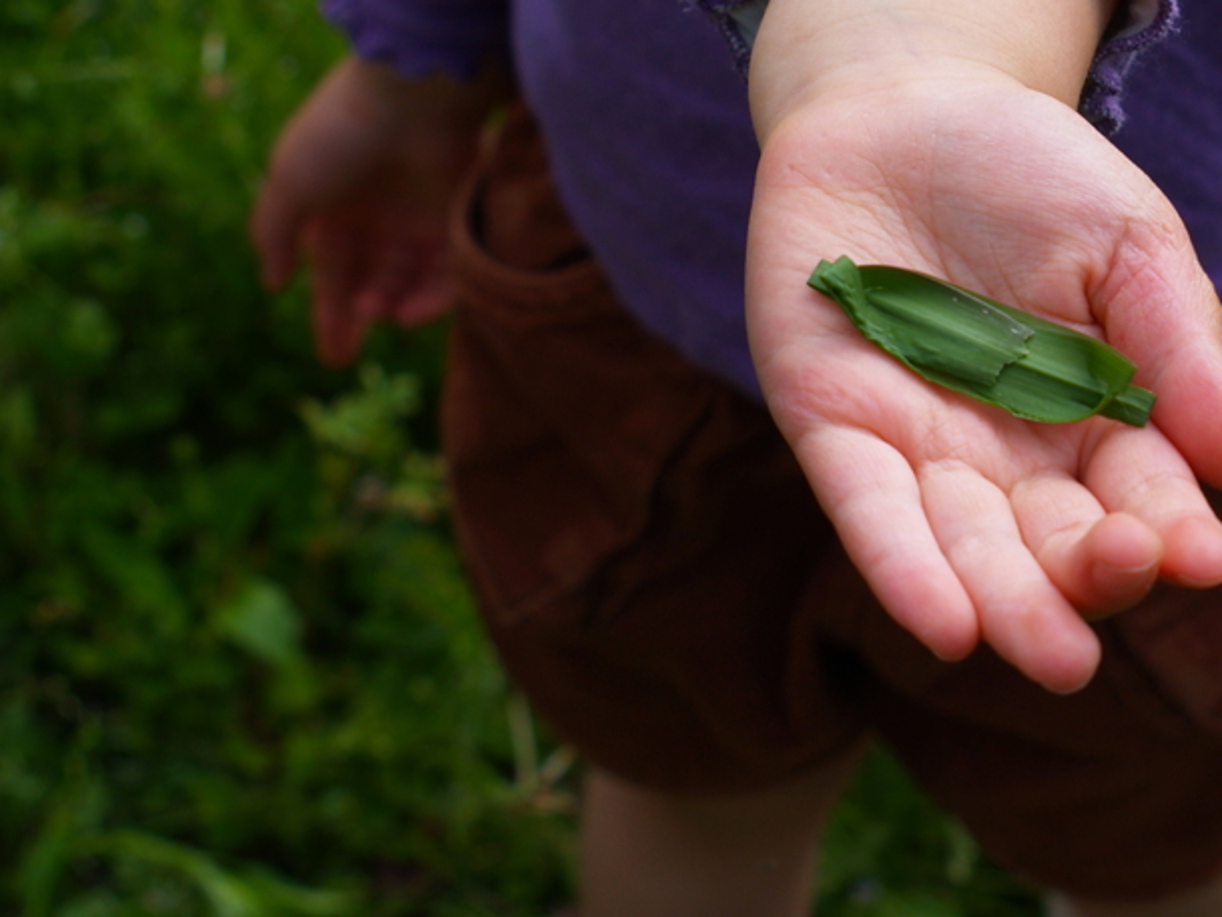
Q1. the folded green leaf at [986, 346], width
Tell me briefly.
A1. Something like 1.4 cm.

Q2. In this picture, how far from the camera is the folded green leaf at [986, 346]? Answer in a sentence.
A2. I'd estimate 42.7 cm.

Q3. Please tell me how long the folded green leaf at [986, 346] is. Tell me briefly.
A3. close to 5.6 cm

